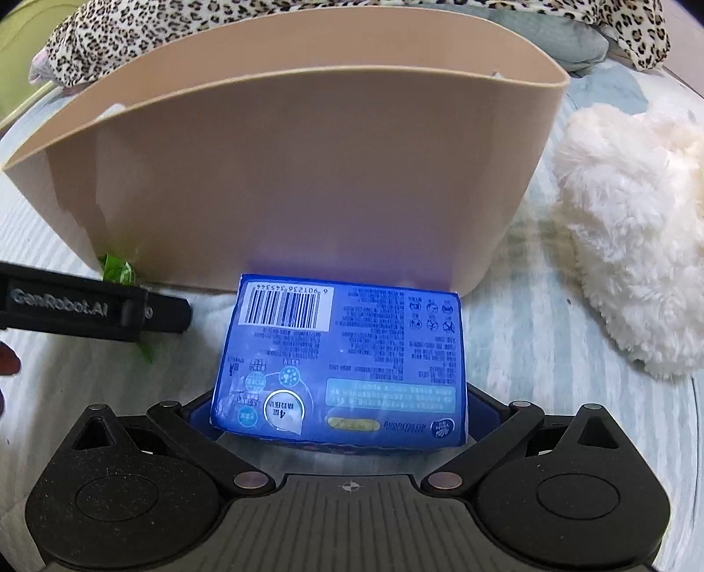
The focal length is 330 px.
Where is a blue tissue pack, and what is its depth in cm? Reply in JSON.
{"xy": [328, 364], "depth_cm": 10.7}
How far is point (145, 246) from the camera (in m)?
0.13
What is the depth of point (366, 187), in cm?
9.5
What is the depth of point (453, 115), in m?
0.07
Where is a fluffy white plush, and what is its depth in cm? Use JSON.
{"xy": [624, 211], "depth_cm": 10.1}
